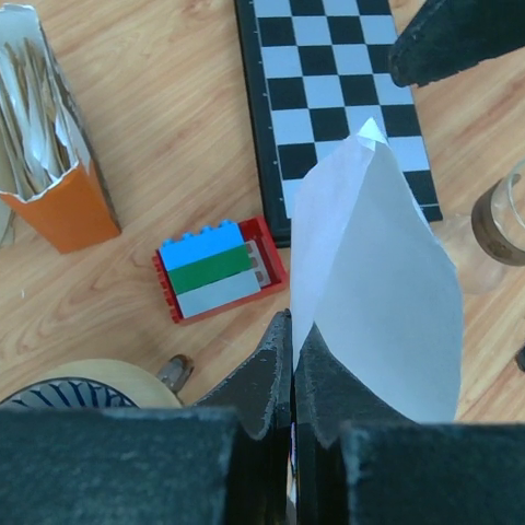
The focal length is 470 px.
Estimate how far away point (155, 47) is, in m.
0.482
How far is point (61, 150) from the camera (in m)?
0.316
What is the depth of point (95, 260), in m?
0.415
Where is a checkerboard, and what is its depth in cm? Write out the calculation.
Position in the image: (317, 43)
Edges: (253, 124), (411, 97)
Apparent size = sqrt((411 - 253)^2 + (124 - 97)^2) = 160 px
Real size ≈ 16.0 cm
Distance = focal length * real size / apparent size = 470 * 16.0 / 160 = 47.0 cm
